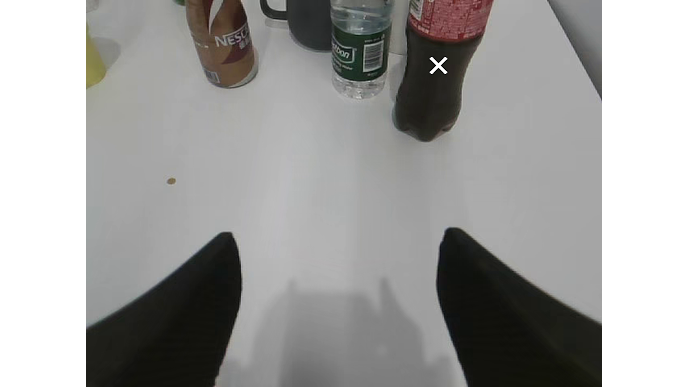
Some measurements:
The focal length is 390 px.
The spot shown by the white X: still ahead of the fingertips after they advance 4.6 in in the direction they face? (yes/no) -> Yes.
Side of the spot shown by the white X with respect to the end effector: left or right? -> Right.
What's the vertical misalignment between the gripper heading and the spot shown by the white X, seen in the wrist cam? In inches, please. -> 1.1 in up.
